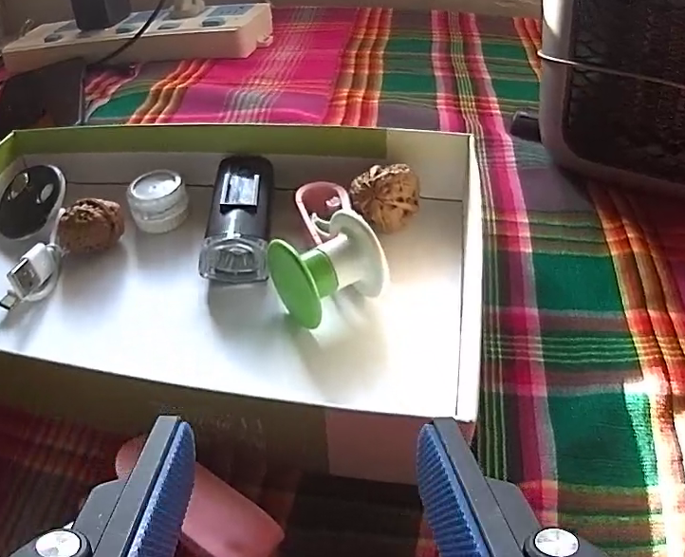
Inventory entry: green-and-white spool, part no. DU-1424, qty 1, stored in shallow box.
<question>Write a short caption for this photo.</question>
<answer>Box of small items on plaid cloth</answer>
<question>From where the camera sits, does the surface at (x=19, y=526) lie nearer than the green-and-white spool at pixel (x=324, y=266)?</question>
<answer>yes</answer>
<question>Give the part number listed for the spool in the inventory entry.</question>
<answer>DU-1424</answer>
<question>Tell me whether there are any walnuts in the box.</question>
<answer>Yes, there are walnuts in the box.</answer>
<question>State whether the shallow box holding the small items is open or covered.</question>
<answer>The box is open, with its contents visible from above.</answer>
